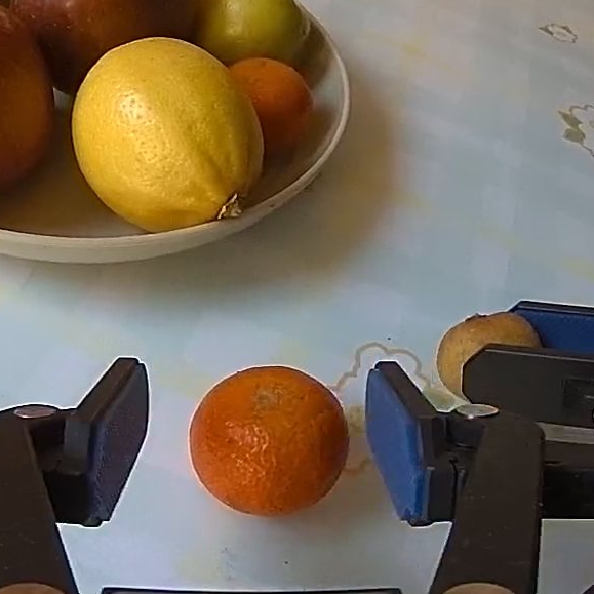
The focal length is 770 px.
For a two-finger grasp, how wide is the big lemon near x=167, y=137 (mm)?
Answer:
51 millimeters
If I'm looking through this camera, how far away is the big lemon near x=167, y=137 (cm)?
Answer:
20.3 centimeters
